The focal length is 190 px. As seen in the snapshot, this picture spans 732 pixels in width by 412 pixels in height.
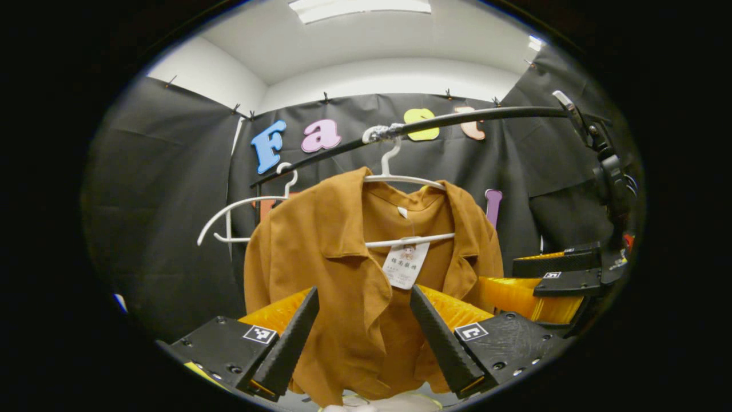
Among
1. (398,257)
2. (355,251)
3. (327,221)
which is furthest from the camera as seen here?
(398,257)

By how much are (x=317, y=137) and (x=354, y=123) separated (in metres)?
0.213

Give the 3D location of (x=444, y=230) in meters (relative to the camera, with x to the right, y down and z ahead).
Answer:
(0.105, 0.033, 0.244)

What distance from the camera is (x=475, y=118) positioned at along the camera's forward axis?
175mm

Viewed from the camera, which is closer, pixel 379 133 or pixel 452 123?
pixel 452 123

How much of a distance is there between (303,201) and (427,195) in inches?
6.77

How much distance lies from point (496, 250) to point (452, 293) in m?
0.104

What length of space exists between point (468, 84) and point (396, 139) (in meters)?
1.572

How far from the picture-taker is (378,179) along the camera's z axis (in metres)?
0.235

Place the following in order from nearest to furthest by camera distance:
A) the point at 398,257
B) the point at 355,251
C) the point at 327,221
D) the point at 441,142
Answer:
the point at 355,251 < the point at 327,221 < the point at 398,257 < the point at 441,142

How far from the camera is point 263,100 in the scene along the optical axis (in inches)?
61.02

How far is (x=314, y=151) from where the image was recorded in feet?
2.838

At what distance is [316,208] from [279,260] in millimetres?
81

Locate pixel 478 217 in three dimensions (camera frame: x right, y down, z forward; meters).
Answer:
(0.151, 0.012, 0.224)

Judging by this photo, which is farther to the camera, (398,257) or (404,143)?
(404,143)

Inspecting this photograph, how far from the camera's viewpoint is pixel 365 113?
88.2cm

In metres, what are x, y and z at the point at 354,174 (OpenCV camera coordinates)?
(-0.018, -0.050, 0.223)

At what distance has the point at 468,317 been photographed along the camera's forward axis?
7.9 centimetres

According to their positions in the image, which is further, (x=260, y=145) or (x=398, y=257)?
(x=260, y=145)

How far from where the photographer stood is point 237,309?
0.650 meters

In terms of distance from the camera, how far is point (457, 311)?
0.090 m

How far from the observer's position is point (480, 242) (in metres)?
0.213

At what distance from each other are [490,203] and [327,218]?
0.820 metres
